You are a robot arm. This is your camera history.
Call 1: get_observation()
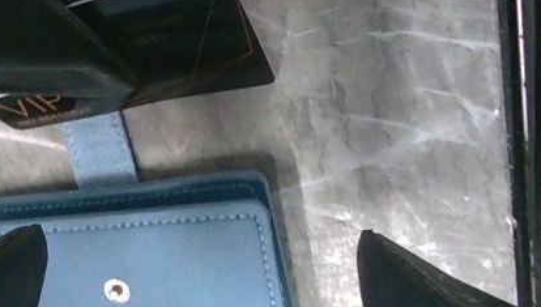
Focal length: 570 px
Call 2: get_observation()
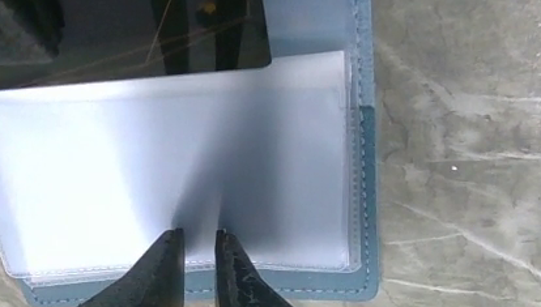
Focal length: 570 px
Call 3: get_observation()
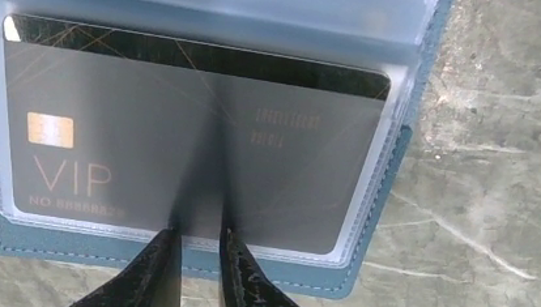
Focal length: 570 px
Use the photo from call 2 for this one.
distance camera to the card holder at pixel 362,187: 0.138 m.
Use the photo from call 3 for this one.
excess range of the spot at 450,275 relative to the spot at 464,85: 0.028 m.
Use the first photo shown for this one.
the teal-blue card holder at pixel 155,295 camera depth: 0.173 m.
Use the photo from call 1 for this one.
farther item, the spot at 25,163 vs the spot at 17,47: The spot at 25,163.
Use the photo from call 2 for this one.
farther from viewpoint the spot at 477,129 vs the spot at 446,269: The spot at 446,269.
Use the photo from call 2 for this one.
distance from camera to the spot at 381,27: 0.123 m.
